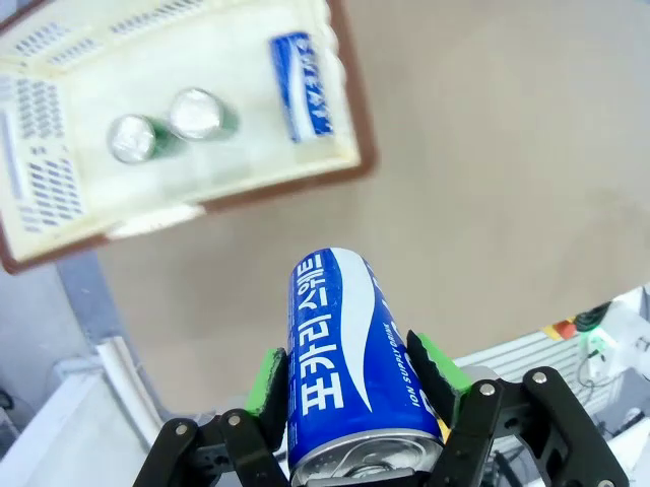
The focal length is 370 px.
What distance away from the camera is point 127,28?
360 millimetres

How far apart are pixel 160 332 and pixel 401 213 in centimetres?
40.0

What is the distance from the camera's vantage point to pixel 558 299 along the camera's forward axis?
563 millimetres

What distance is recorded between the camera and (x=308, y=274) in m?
0.18

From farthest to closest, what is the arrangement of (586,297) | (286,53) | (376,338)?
1. (586,297)
2. (286,53)
3. (376,338)

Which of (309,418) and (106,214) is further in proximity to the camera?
(106,214)

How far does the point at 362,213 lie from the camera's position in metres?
0.49

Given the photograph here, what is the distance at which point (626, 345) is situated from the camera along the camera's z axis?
632 millimetres

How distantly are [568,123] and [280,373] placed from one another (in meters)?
0.59

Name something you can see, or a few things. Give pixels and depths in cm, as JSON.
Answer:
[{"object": "basket", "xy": [344, 96], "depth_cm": 26.4}, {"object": "held can", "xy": [350, 355], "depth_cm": 12.0}, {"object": "blue can", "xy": [302, 85], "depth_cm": 38.9}]

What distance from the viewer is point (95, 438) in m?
1.27

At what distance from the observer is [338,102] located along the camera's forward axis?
358 millimetres

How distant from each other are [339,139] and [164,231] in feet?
0.88

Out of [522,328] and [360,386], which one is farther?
[522,328]

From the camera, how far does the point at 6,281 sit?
4.497 feet

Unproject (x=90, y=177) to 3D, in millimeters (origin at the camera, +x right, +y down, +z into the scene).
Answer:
(-334, -103, 444)

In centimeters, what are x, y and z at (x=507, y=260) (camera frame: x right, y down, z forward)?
(28.5, 1.7, 53.2)

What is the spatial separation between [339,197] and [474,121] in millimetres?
222
